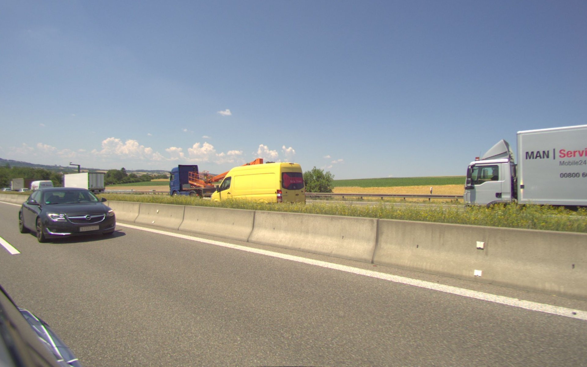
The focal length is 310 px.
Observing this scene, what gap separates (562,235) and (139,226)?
39.0ft

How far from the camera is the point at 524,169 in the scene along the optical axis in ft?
35.6

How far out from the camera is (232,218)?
863 cm

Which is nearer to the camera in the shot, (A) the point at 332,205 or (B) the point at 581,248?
(B) the point at 581,248

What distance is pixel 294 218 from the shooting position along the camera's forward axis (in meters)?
7.11

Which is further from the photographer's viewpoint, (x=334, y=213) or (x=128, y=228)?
(x=128, y=228)

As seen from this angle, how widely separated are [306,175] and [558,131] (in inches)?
348

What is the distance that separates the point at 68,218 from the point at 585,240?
1362cm

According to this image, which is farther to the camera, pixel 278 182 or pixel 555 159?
pixel 278 182

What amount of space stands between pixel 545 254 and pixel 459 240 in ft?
3.46

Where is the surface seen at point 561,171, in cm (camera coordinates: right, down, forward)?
(906, -36, 1014)

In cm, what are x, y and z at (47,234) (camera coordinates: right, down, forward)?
(-774, 163, 980)

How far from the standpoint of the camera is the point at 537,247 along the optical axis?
423 cm

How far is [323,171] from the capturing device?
1413cm

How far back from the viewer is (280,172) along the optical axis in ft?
44.9

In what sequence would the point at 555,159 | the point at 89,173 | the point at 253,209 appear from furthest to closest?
the point at 89,173
the point at 555,159
the point at 253,209

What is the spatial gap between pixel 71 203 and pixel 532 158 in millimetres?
16870

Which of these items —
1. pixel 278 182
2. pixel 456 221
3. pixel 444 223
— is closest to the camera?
pixel 444 223

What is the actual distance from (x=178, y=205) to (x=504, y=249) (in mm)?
9752

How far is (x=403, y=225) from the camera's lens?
18.0 feet

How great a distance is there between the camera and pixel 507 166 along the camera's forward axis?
444 inches

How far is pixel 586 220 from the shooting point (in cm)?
438

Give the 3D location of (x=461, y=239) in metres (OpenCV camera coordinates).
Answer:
(2.73, 0.87, 4.81)
